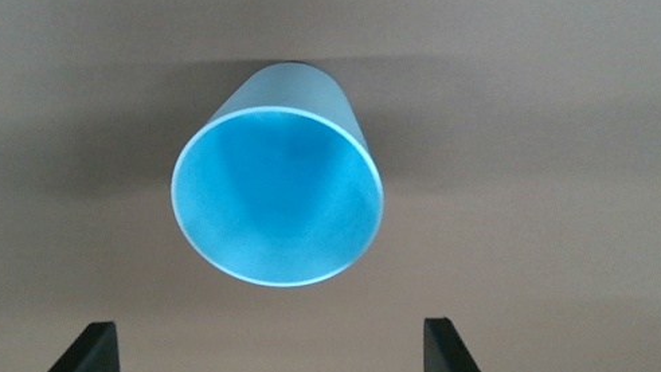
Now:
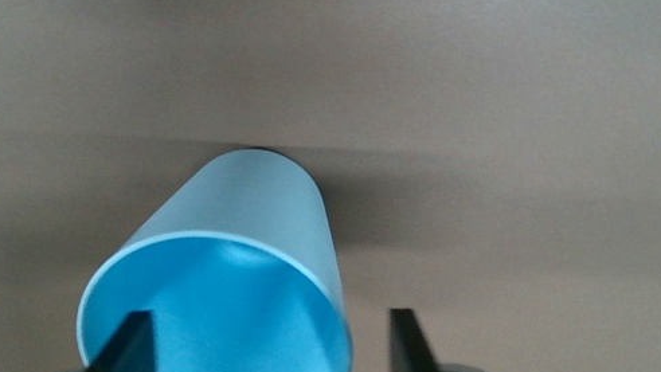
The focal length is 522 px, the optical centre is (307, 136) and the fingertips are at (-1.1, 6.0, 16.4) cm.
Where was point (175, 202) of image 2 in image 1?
[234, 99]
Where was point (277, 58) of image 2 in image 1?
out of view
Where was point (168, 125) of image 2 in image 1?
[212, 49]
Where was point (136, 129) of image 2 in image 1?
[184, 55]
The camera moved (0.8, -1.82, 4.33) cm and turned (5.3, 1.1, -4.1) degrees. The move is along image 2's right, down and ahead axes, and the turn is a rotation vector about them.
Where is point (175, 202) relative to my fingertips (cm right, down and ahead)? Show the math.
Same point in image 1: (234, 99)
Lens distortion: small
Without the rotation = (234, 99) rotated by (-5.3, -1.1, 4.1) degrees = (225, 142)
Shift in y = 142 - 202 = -60 px
Pixels from centre = 142 - 136 = 6 px
Depth = (focal length * move down - pixels from centre * move ahead) / shift = (522 * (-1.82) - 6 * 4.33) / (-60) = (-950.04 - 25.98) / (-60) = -976.02 / (-60) = 16.3 cm
Right of the camera = (x - centre x) * depth / focal length = (175 - 307) * 16.3 / 522 = -4.1 cm
Down from the camera = (y - centre y) * depth / focal length = (202 - 136) * 16.3 / 522 = 2.1 cm
From the fingertips = (right, down, depth) - fingertips = (-4.1, 2.1, 16.3) - (-1.1, 6.0, 16.4) = (-3.0, -3.9, -0.1) cm
Would closing now pinch that exact spot? no
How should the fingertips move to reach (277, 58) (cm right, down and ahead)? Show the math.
Same point in image 1: out of view, so can't triangulate
Depth: about 19.6 cm
Right of the camera = (x - centre x) * depth / focal length = (277 - 307) * 19.6 / 522 = -1.1 cm
Down from the camera = (y - centre y) * depth / focal length = (58 - 136) * 19.6 / 522 = -2.9 cm
From the fingertips = (right, down, depth) - fingertips = (-1.1, -2.9, 19.6) - (-1.1, 6.0, 16.4) = (0.0, -8.9, 3.2) cm
Would closing now pinch that exact spot? no
